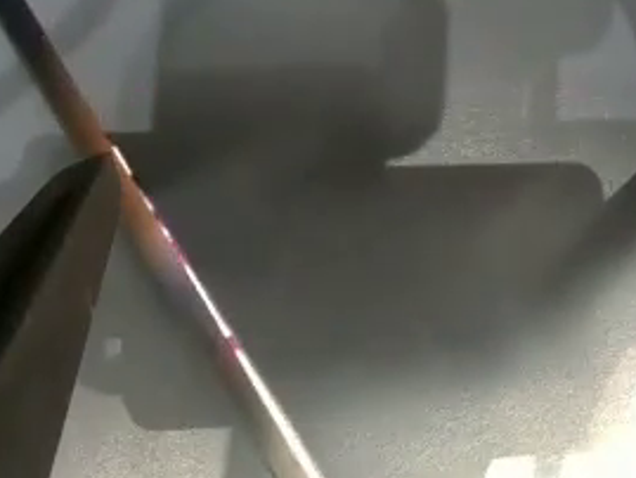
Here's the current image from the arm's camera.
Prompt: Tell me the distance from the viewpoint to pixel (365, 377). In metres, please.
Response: The depth is 0.139 m.

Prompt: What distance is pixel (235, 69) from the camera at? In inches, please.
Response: 5.2 in.

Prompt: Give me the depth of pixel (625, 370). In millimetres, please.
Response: 140 mm, roughly.

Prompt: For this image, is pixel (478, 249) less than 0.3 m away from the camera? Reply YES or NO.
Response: YES

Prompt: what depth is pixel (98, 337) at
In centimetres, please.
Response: The depth is 13.7 cm.

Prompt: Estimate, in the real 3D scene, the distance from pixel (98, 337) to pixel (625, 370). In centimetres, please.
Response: ~9.3 cm

